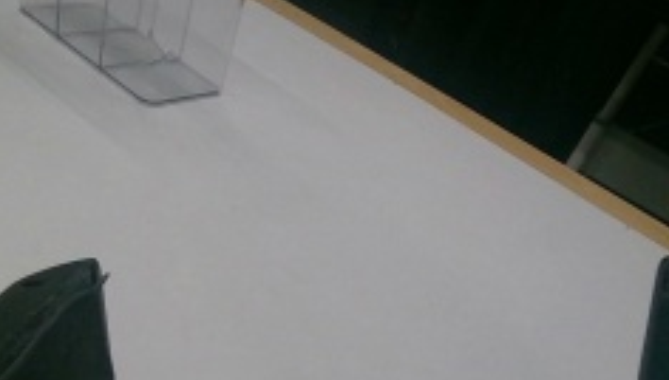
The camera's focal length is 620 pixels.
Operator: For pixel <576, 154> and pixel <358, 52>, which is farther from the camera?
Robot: Pixel <576, 154> is further.
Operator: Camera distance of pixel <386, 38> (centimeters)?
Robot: 164 centimeters.
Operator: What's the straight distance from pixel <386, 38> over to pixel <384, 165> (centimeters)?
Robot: Approximately 133 centimeters.
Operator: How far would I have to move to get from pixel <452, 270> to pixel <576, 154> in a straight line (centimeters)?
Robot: roughly 150 centimeters
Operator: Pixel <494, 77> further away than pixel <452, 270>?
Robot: Yep.
